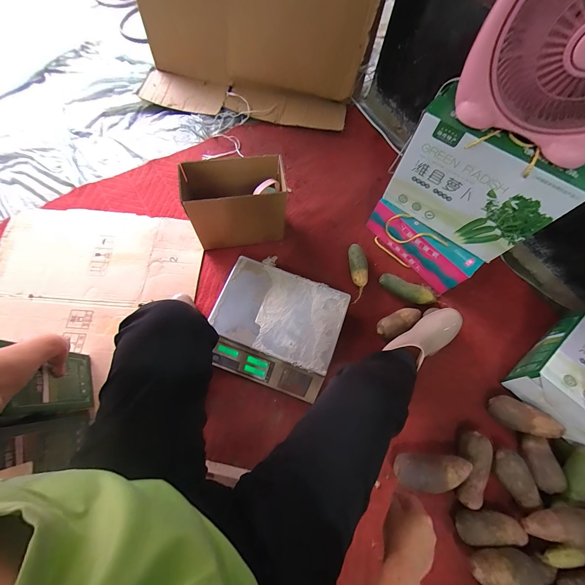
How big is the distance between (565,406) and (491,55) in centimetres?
77.9

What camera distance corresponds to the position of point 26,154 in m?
1.028

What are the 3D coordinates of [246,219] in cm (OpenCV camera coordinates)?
(-13.1, -21.0, 76.3)

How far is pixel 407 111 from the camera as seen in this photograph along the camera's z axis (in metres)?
1.047

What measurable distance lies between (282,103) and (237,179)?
0.586 meters

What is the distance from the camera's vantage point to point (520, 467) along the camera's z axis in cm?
61.4

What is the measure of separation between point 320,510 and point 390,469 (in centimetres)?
42.2

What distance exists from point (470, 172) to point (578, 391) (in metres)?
0.569

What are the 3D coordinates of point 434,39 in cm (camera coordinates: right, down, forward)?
(45.3, -80.6, 84.6)

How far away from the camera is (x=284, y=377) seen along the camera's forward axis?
27.92 inches

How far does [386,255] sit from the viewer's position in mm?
904

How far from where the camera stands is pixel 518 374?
28.09 inches

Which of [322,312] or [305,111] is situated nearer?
[322,312]

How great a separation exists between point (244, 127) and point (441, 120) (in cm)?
79.7

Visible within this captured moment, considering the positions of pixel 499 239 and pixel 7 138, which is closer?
pixel 499 239

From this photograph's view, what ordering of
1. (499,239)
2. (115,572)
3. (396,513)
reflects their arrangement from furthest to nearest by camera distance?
1. (499,239)
2. (396,513)
3. (115,572)

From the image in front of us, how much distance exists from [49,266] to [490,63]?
1.217 m

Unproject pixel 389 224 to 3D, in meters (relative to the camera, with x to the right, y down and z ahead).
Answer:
(0.297, -0.209, 0.812)

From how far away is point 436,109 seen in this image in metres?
0.563

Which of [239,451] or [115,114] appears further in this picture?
[115,114]

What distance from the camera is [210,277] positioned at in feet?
2.777

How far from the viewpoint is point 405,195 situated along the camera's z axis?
0.750 metres

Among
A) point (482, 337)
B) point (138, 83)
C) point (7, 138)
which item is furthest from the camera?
point (138, 83)
